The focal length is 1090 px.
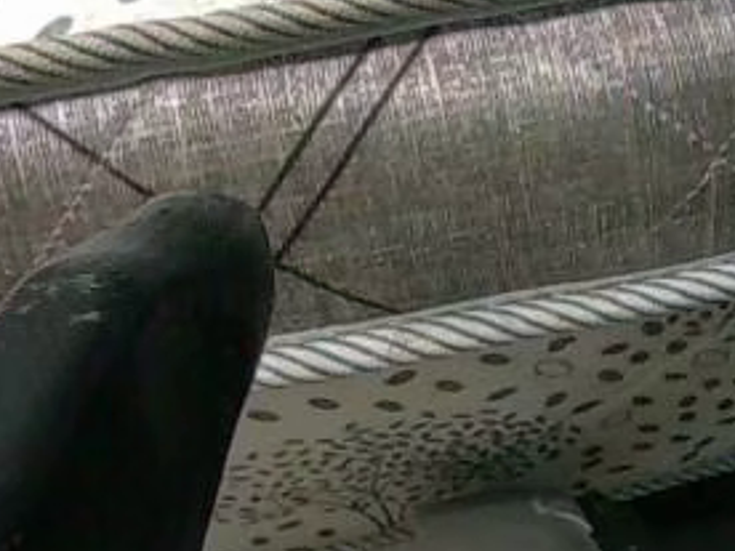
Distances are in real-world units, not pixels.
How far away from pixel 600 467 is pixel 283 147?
0.16 meters

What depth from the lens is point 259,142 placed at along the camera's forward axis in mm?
212

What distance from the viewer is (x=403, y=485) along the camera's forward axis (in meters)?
0.31

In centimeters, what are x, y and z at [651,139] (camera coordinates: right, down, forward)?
(5.6, -2.7, 20.9)

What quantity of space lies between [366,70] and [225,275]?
0.400 feet

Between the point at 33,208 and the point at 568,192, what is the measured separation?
10.3 cm

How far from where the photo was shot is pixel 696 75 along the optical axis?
0.20 metres

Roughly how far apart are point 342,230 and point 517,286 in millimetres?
40

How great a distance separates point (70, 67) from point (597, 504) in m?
0.19

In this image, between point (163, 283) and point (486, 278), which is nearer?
point (163, 283)

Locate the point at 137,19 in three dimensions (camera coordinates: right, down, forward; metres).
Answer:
(-0.045, -0.050, 0.219)

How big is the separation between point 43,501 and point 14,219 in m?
0.16

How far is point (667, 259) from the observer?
227 millimetres

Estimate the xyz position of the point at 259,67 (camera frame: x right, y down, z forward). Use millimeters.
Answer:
(-20, -40, 211)

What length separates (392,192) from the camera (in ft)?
0.71

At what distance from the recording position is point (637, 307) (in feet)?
0.76

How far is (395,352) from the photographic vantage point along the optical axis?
9.18 inches

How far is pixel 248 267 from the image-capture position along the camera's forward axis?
10.1 cm

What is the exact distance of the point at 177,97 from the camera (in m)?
0.21
